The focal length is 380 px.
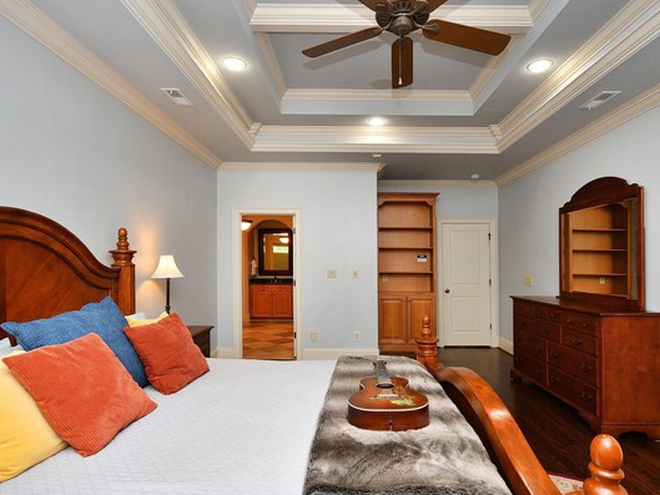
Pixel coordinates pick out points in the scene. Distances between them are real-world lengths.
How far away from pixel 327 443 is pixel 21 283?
1.75 m

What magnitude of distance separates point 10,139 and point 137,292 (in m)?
1.47

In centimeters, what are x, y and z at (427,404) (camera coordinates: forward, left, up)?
(141, -37, -59)

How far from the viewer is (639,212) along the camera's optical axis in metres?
2.82

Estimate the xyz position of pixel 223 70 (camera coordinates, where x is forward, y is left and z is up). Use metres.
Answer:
(2.99, 0.82, 1.39)

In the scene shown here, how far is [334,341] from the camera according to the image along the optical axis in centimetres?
496

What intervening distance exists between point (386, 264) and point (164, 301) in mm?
3242

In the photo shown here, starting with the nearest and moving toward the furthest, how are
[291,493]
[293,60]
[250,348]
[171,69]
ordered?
[291,493]
[171,69]
[293,60]
[250,348]

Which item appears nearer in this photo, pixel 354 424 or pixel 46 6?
pixel 354 424

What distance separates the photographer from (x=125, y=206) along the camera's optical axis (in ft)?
9.56

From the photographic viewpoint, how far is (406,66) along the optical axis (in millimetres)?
2234

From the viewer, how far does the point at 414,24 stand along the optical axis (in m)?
1.86

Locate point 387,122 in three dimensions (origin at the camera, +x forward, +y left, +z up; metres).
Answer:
(4.06, -0.63, 1.36)

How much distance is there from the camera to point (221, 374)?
2.25 m

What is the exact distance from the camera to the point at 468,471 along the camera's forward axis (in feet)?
3.49

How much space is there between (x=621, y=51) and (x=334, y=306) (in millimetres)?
3807

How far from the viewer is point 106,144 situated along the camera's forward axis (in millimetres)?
2677

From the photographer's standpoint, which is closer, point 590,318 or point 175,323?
point 175,323

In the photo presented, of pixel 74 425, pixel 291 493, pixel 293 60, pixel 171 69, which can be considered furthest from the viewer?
pixel 293 60

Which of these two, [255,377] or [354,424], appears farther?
[255,377]

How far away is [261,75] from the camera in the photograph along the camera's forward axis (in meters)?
3.07

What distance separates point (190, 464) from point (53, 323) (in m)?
0.95

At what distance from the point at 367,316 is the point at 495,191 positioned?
288 centimetres
